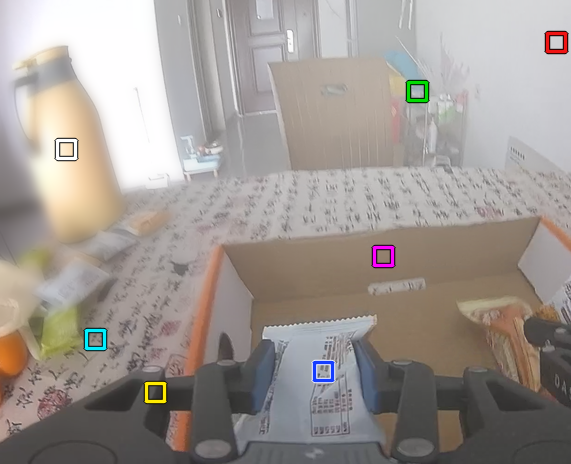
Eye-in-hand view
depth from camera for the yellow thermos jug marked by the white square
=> 44.0 centimetres
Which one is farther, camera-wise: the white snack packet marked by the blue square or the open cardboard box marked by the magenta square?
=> The open cardboard box
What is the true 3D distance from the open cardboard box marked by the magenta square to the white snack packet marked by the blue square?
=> 20.6 centimetres
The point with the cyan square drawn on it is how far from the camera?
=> 31.2 centimetres
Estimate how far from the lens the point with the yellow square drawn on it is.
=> 8.0 centimetres
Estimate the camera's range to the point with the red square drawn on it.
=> 83.5 centimetres
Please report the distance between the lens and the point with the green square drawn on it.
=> 200.5 centimetres
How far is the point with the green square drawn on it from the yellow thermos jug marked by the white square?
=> 210.9 centimetres
